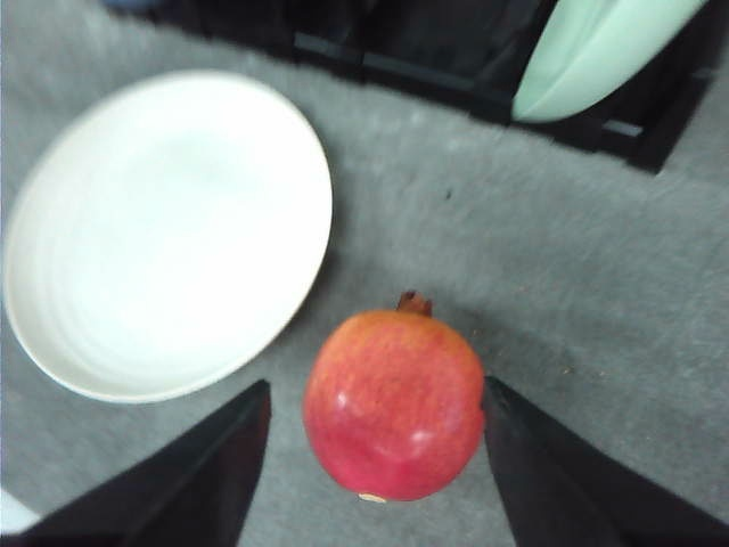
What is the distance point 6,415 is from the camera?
30.1 cm

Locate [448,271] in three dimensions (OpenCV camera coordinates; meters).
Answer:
(0.040, 0.000, 0.276)

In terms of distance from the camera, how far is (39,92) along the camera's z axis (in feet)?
1.242

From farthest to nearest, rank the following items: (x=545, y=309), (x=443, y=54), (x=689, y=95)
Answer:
1. (x=443, y=54)
2. (x=545, y=309)
3. (x=689, y=95)

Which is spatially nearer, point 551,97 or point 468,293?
point 551,97

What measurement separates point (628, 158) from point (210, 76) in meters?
0.247

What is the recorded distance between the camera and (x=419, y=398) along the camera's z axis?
0.189 m

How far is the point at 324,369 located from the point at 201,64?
25.9 cm

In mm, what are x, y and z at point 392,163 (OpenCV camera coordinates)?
(11, -64, 304)

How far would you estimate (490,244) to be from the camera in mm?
276

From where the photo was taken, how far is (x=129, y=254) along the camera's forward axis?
1.042ft

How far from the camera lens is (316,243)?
0.277 metres

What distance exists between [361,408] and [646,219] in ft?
0.588

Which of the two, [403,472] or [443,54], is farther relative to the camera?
[443,54]

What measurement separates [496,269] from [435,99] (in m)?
0.110

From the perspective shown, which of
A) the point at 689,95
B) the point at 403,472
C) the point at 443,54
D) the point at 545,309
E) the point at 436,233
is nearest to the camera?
the point at 403,472

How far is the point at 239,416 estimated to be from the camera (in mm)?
103

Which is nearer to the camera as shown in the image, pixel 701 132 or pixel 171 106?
pixel 701 132

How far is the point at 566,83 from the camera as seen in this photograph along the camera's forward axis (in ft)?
0.610

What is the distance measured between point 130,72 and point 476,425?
1.109 feet

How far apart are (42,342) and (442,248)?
0.227 m

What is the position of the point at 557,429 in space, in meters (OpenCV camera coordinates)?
(0.035, 0.030, 0.098)

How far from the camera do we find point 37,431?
295mm
